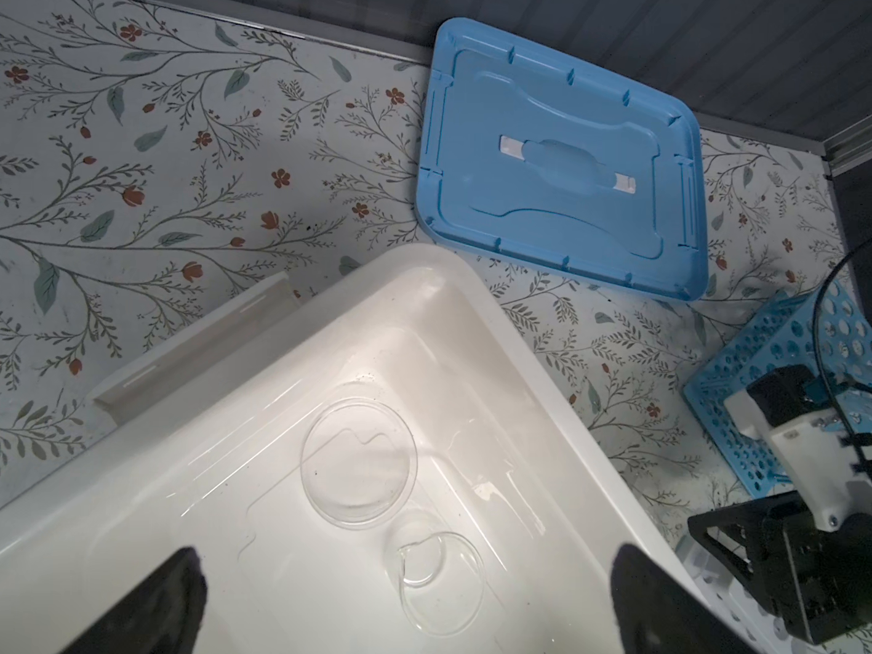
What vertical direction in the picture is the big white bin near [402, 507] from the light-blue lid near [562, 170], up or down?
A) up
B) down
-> B
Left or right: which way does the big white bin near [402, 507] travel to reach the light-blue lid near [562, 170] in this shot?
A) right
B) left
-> A
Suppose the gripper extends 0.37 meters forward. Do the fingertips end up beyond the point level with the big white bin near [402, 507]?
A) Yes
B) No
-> A
